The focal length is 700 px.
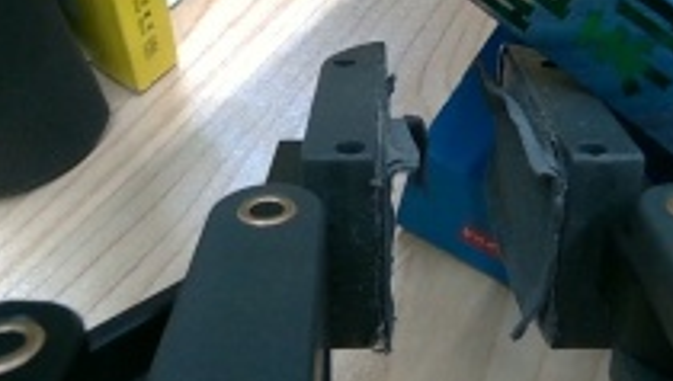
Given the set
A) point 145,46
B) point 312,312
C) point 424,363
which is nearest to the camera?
point 312,312

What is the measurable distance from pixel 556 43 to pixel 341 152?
0.04m

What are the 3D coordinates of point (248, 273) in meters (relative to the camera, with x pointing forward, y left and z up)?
(0.067, 0.008, -0.008)

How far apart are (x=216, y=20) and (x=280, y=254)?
132 mm

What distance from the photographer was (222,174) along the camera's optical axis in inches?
6.42

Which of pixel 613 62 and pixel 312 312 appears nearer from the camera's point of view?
pixel 312 312

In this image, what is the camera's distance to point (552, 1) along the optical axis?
0.328 ft

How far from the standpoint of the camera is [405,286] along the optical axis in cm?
15.0

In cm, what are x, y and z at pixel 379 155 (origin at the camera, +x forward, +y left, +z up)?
(8.2, -0.5, 0.4)

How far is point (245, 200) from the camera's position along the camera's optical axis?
0.08 meters

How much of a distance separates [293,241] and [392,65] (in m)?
0.12

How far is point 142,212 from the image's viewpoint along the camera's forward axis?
158mm

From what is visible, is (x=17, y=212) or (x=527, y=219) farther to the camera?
(x=17, y=212)

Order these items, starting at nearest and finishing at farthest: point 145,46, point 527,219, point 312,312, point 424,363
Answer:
1. point 312,312
2. point 527,219
3. point 424,363
4. point 145,46

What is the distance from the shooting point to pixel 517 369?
0.465 ft

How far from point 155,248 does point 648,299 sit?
0.11 meters

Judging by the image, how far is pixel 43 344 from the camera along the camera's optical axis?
0.06m

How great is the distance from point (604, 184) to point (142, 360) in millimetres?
53

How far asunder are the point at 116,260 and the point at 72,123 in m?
0.03

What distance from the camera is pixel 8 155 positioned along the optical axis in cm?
14.5

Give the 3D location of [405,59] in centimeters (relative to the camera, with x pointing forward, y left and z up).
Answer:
(18.2, -1.9, 3.5)

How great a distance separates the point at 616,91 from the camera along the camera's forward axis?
9.4cm

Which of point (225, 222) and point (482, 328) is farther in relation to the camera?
point (482, 328)
